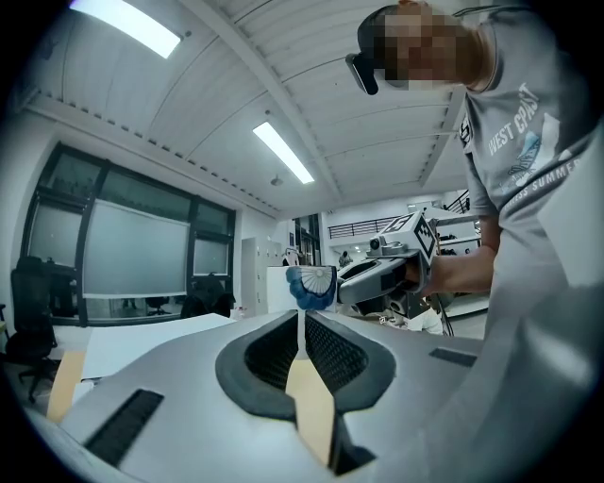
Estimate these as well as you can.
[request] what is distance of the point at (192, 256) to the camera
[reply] 2.17 metres
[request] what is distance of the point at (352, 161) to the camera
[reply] 2.17 metres
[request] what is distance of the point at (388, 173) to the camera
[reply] 2.41 metres
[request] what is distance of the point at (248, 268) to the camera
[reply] 2.61 metres
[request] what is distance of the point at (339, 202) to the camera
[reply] 3.32 metres
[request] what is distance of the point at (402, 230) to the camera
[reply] 0.18 metres
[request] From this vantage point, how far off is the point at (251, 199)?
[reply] 3.13 metres
